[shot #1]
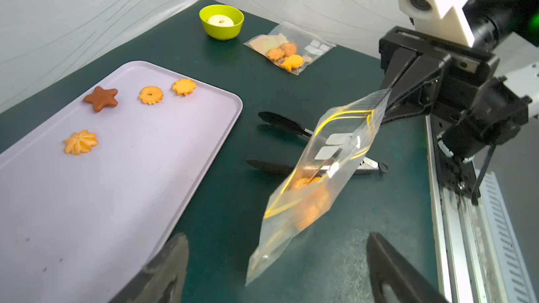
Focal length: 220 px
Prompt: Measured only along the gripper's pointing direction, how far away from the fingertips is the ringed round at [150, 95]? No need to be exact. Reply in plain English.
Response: In the pointing direction, the distance still to close between the jaws and the ringed round at [150, 95] is 34 cm.

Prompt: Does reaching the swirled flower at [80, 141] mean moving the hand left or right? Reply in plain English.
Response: The swirled flower at [80, 141] lies to the gripper's left.

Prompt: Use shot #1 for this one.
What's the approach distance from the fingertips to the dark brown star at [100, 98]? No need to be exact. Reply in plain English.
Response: For the fingertips to be even with the dark brown star at [100, 98], the arm must advance 30 cm.

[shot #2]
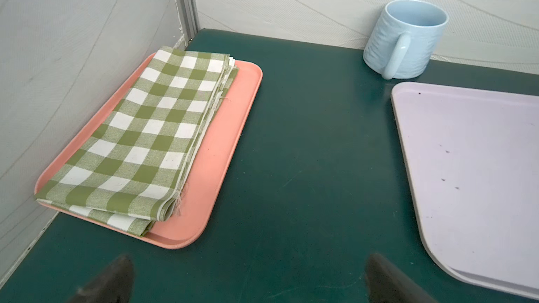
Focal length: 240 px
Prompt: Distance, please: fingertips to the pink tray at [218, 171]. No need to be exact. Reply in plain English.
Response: The Euclidean distance from the gripper fingertips to the pink tray at [218, 171] is 20 cm.

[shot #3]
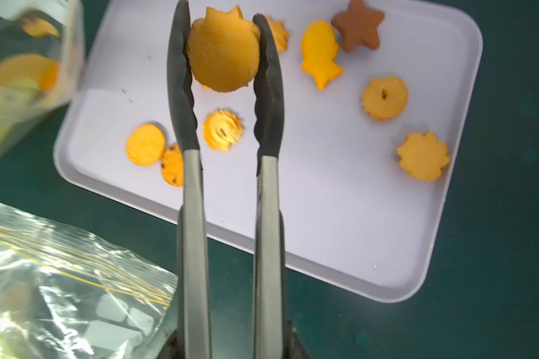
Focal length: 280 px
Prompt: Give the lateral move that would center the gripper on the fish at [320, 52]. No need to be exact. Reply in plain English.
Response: Measured left/right from the fingertips, the fish at [320, 52] sits 9 cm to the right.

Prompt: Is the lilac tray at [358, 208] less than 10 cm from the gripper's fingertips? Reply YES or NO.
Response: NO.

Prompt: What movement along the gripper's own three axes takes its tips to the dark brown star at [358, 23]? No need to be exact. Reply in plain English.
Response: The TCP reaches the dark brown star at [358, 23] after a tool-frame translation of 12 cm to the right, 11 cm up and 25 cm forward.

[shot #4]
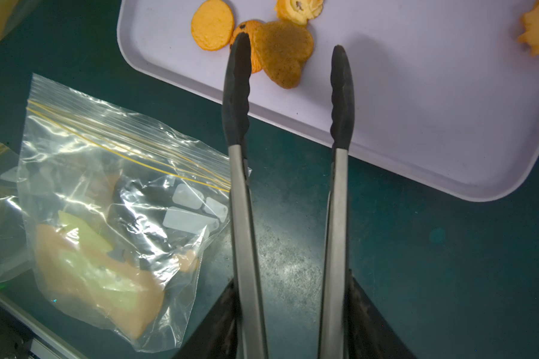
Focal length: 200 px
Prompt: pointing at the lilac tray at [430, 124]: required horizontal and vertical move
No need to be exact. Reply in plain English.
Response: The lateral and vertical move bringing the gripper in line with the lilac tray at [430, 124] is 12 cm to the right and 5 cm up.

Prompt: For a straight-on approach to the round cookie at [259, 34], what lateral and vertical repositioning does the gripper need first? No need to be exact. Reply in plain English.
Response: To center the round cookie at [259, 34] on the tool axis, the gripper moves 3 cm to the left and 11 cm up.

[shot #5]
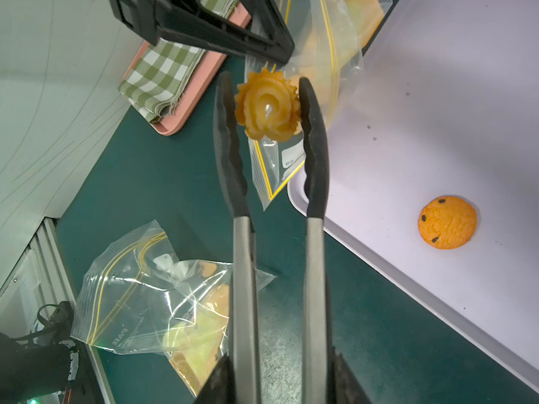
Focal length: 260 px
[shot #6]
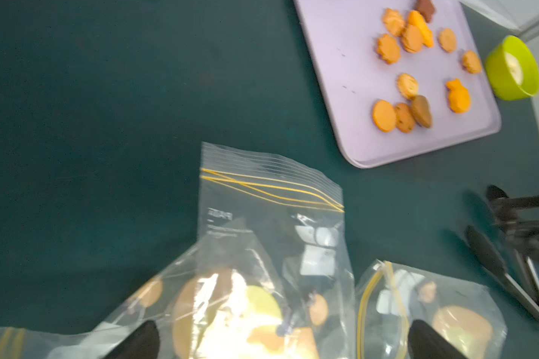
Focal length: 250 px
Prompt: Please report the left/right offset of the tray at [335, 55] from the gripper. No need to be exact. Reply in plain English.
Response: In the left-right direction, the tray at [335, 55] is displaced from the claw by 7 cm to the right.

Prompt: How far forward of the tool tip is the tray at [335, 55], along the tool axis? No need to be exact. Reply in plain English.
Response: Along where the gripper points, the separation between its tips and the tray at [335, 55] is 33 cm.

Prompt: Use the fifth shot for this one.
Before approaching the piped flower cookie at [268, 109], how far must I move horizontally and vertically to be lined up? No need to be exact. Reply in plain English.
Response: You point straight at the piped flower cookie at [268, 109] after moving 1 cm to the left and 8 cm up.

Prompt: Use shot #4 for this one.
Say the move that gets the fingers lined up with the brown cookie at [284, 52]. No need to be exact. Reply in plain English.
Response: The horizontal and vertical correction to target the brown cookie at [284, 52] is 1 cm to the left and 10 cm up.

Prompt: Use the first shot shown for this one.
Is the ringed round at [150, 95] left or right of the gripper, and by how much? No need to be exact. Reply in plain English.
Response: The lateral offset of the ringed round at [150, 95] from the gripper fingertips is 24 cm to the left.

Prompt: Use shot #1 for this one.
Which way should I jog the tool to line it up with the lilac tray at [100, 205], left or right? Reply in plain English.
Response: Relative to the end effector, the lilac tray at [100, 205] falls on the left.

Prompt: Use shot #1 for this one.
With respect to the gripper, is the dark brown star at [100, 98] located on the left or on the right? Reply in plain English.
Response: Horizontally, the dark brown star at [100, 98] is offset from the gripper to the left.

